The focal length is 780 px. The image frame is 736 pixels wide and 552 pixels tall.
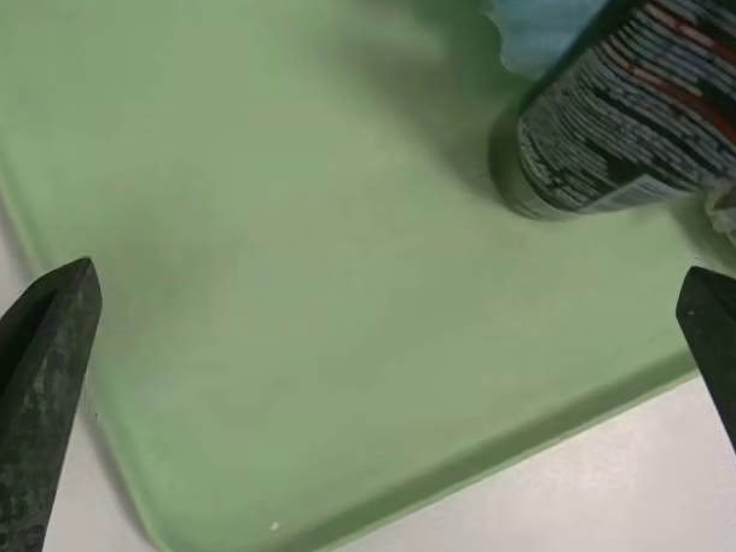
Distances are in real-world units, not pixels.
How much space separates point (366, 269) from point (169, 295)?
0.069m

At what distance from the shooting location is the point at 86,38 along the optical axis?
260 millimetres

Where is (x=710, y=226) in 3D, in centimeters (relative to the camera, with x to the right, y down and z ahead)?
(13.0, -1.8, 30.4)

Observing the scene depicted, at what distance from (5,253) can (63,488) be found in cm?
8.1

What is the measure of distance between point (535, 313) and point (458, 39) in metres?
0.103

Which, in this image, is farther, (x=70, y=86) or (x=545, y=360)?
(x=545, y=360)

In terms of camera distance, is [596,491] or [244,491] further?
[596,491]

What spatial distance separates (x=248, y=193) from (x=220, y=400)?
71 millimetres

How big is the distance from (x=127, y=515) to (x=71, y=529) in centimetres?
1.9

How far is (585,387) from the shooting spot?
0.290 meters

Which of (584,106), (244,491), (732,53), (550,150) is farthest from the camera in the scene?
(244,491)

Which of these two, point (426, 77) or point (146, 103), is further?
point (426, 77)

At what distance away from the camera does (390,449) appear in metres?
0.274

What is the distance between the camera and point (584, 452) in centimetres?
29.2

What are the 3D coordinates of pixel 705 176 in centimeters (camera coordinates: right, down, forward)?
(9.1, -2.7, 21.7)

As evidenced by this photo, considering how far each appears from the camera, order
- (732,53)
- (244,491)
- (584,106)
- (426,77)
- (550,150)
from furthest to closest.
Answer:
(426,77) → (244,491) → (550,150) → (584,106) → (732,53)

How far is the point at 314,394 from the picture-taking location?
0.269 m

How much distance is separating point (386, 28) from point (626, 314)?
0.449ft

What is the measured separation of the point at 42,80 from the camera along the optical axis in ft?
0.841

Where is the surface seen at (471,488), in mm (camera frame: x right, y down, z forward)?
(37, 77, 282)

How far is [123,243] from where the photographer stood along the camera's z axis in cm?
25.9

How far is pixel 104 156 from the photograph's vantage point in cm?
25.9

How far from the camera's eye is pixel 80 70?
25.9 centimetres
